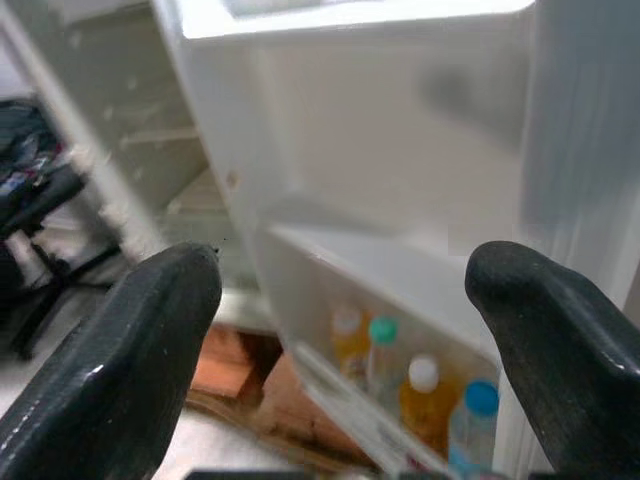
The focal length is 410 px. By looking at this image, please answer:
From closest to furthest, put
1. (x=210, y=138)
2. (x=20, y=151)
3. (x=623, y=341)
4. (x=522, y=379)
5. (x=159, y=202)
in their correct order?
(x=623, y=341) → (x=522, y=379) → (x=210, y=138) → (x=159, y=202) → (x=20, y=151)

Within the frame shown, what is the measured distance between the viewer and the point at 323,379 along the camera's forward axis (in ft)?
1.925

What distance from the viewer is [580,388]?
65mm

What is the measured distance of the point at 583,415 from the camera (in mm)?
65

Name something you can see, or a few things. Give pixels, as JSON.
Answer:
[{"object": "bottom door shelf", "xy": [371, 301]}]

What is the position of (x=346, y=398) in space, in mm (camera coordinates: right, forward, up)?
(33, 556, -215)

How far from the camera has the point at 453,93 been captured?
254 millimetres

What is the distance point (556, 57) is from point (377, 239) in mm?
253

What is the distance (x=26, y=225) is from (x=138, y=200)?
1.561ft

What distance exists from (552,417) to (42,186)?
1.341 metres

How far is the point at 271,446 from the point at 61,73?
800 millimetres

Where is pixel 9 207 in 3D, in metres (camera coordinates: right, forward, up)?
(-0.801, 1.031, 0.088)

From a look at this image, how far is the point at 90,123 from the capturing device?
719 millimetres

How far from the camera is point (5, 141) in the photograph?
3.629 ft

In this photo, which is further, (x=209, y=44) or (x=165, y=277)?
(x=209, y=44)

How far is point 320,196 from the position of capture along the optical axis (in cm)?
45.9

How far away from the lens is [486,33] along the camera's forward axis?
164 millimetres

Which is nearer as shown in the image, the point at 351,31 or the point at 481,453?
the point at 351,31
